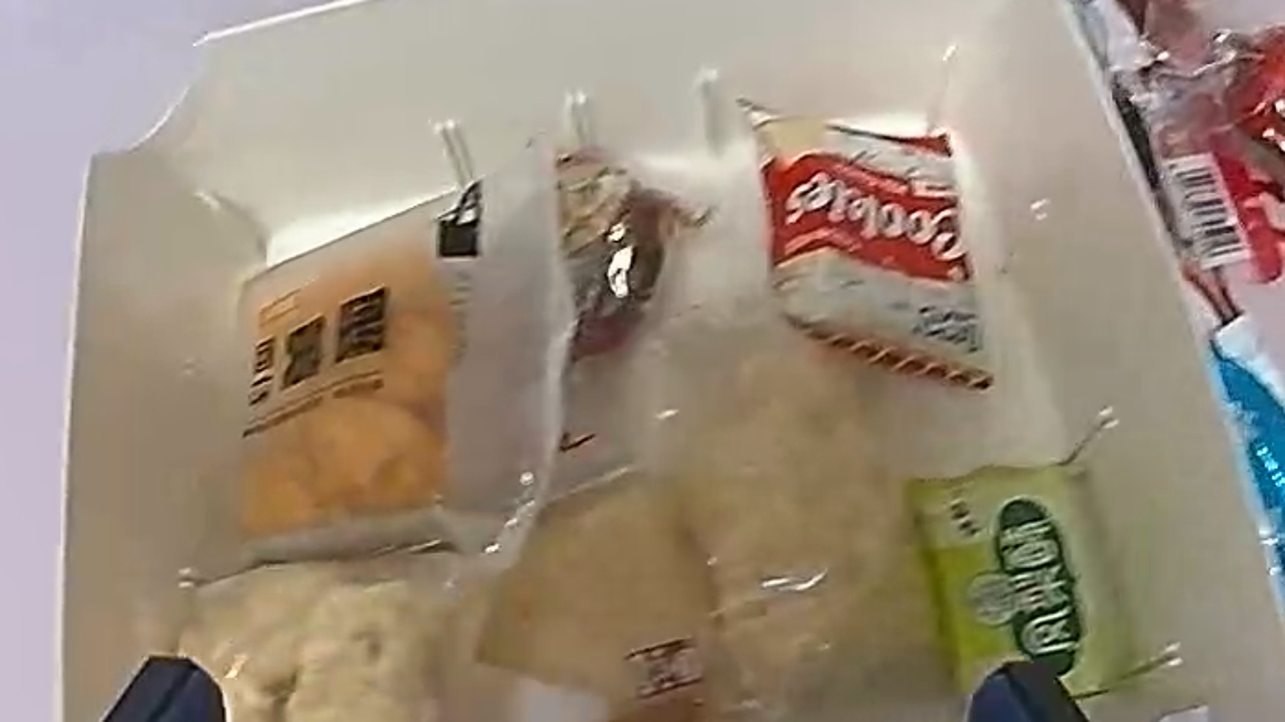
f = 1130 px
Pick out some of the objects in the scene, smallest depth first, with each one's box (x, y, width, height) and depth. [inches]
green snack package: [910, 459, 222, 235]; 10.2 in
red and white snack package: [745, 105, 246, 283]; 11.2 in

